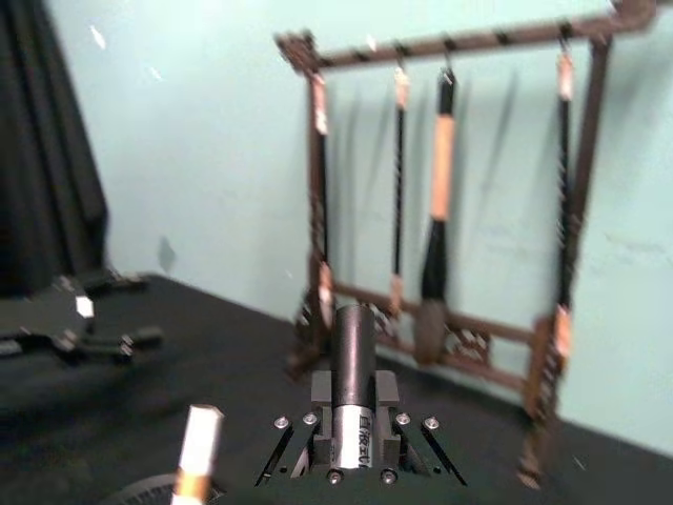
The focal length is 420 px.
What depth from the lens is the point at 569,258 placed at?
30.3 centimetres

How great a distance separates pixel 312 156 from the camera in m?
0.423

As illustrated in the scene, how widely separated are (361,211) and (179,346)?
0.974 ft

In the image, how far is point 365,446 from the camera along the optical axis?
14.2 centimetres

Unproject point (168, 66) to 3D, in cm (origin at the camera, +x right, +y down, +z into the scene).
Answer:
(-26.7, -30.1, 66.5)

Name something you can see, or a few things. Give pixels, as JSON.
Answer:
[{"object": "black water-based marker", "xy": [355, 337]}]

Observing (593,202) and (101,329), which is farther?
(101,329)

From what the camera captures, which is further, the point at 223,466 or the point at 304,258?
the point at 304,258

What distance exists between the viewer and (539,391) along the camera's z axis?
328 mm

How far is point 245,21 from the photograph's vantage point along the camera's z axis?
543 millimetres

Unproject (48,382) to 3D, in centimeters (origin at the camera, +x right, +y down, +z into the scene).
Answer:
(-32.3, 14.7, 46.5)

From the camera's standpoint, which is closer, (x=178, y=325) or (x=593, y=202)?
(x=593, y=202)

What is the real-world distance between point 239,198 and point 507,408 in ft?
1.488

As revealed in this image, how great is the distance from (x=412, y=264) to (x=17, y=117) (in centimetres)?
83.1

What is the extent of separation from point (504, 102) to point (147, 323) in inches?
21.57

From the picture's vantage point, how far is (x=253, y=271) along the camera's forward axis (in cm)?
64.4

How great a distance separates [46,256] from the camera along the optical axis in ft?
2.848

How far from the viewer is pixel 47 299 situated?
344 mm
